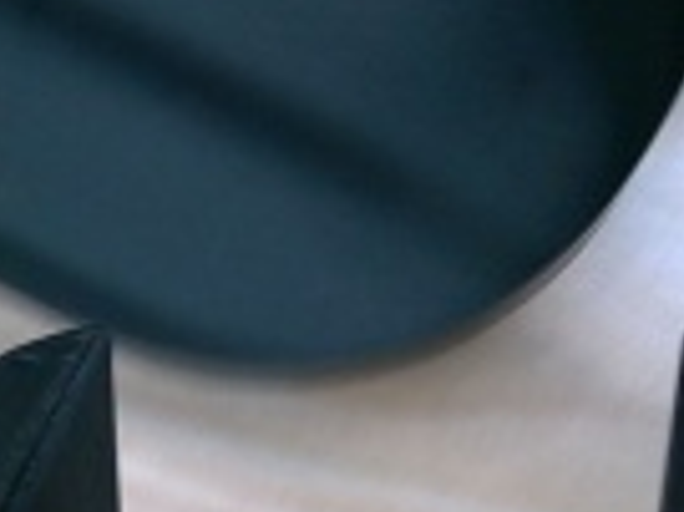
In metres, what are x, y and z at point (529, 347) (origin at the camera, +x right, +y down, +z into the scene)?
(0.034, 0.017, 0.204)

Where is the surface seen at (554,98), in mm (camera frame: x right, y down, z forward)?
(40, -29, 213)

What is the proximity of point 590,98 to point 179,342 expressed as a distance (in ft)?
0.294

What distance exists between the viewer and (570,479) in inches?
7.79

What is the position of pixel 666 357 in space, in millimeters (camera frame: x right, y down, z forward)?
(59, 19, 202)

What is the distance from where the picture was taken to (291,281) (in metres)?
0.208

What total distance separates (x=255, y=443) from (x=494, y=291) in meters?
0.052

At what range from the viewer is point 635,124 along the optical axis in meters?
0.211

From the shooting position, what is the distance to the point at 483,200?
0.209 m

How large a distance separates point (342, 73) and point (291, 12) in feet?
0.052

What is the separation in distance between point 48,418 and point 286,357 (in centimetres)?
11.6

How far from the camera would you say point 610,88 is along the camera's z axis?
213 millimetres

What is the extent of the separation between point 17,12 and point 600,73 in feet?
0.374

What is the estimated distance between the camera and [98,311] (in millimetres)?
208

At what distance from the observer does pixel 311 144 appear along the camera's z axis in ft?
0.701

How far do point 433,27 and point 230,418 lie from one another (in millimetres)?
84

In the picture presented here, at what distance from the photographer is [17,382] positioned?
0.306 ft

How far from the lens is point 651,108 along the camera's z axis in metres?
0.211
